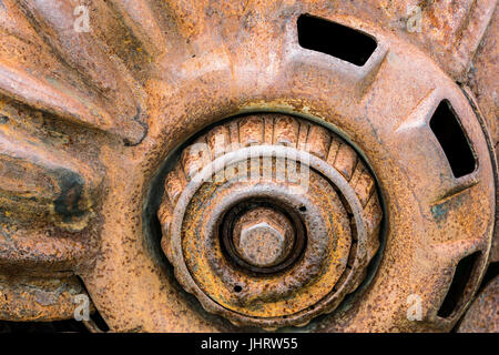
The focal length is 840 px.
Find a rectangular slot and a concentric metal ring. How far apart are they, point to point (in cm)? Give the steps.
Rectangular slot: pixel (335, 40), depth ≈ 57.3 cm
Concentric metal ring: pixel (294, 193), depth ≈ 54.5 cm
Offset across the image ≈ 10.8 cm
Depth offset = 57.3 − 54.5 = 2.8 cm
Distance = √(offset across the image² + depth offset²) = √(10.8² + 2.8²) = 11.2 cm
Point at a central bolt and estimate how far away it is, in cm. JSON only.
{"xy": [263, 237], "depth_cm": 54.5}
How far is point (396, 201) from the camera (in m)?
0.567
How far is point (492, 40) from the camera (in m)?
0.583
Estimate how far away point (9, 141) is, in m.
0.537
